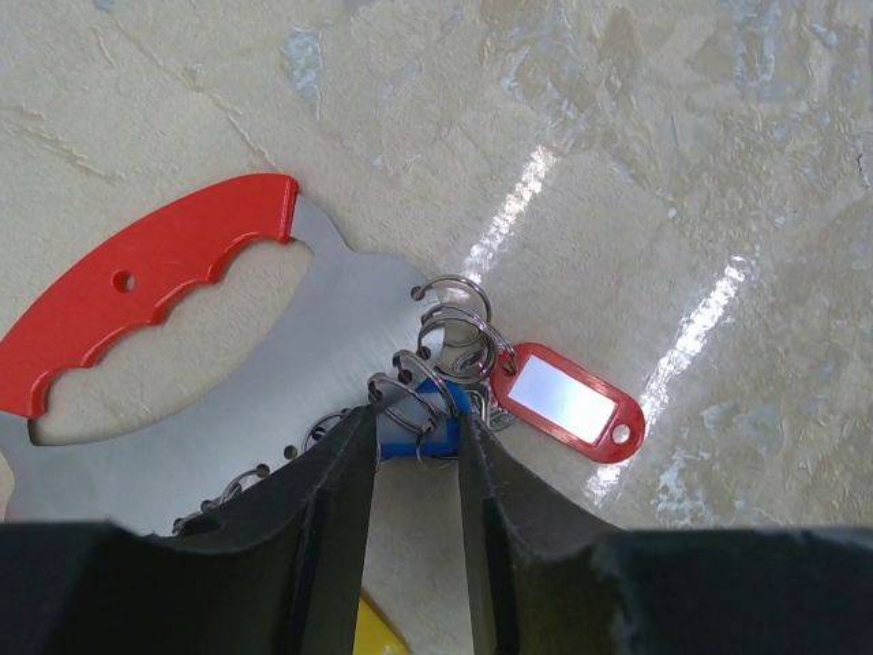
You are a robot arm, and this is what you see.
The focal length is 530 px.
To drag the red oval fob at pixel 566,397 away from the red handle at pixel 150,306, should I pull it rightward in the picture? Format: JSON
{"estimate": "yes"}
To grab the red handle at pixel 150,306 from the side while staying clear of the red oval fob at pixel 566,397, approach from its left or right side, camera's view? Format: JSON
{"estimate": "left"}
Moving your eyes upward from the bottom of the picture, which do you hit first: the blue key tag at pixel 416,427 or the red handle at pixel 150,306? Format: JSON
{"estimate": "the blue key tag"}
